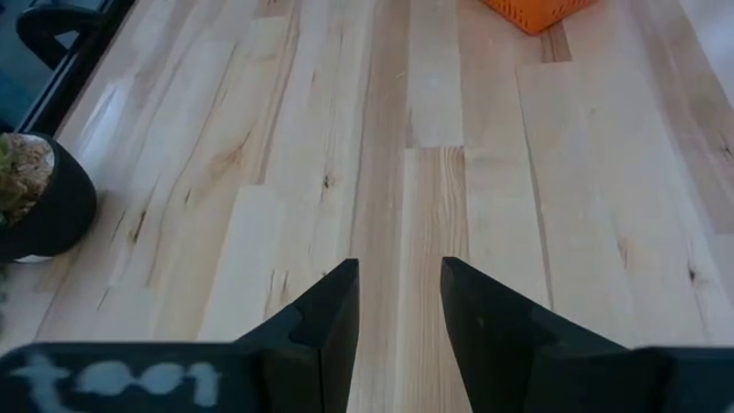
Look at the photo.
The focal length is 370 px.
Q1. how far is the hand from the small potted plant at the finger tips
No need to be exact. Spell it out.
A1. two hundred eighty-one millimetres

